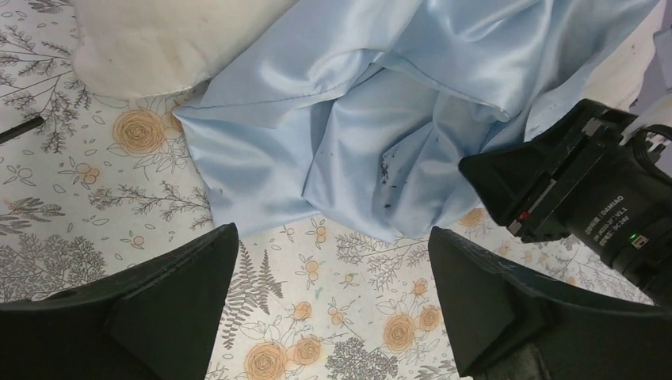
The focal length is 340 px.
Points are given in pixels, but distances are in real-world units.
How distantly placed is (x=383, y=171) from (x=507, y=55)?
0.512 feet

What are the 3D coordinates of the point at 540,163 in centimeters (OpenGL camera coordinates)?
(13.4, 2.0, -22.3)

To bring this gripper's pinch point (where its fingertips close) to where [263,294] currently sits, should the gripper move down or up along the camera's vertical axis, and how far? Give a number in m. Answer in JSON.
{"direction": "down", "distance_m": 0.077}

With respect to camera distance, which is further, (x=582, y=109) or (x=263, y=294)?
(x=263, y=294)

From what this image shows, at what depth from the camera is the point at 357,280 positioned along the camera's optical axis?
1.175ft

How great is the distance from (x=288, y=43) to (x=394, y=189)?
178 millimetres

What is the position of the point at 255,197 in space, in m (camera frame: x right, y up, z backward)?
(-0.075, -0.003, -0.309)

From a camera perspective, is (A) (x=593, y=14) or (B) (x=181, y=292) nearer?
(B) (x=181, y=292)

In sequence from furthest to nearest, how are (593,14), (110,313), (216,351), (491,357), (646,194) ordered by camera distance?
(216,351)
(593,14)
(646,194)
(491,357)
(110,313)

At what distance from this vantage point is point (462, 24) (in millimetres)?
209

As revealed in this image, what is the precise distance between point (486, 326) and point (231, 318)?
0.874 feet

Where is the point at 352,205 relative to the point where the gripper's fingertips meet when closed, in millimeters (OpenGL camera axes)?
(16, 7, -188)

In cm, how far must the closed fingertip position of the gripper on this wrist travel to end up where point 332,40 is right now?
11.6

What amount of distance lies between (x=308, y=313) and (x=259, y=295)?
53mm

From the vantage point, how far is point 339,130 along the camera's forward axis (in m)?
0.314

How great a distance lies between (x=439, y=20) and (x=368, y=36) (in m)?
0.050

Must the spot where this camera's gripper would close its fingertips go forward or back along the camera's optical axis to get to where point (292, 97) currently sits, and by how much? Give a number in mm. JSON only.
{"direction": "forward", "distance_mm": 63}

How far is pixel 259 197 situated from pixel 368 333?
0.605 ft

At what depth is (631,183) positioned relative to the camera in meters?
0.192

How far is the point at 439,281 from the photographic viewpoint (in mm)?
136

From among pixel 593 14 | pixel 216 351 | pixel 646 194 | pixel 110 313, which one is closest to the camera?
pixel 110 313

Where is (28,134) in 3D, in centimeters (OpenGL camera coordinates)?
(-23.9, 4.6, -26.1)

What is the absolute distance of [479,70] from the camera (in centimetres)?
20.5

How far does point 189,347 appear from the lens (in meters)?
0.103

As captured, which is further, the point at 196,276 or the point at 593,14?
the point at 593,14

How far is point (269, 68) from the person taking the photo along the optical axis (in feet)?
0.666

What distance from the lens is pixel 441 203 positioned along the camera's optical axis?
30.2 cm
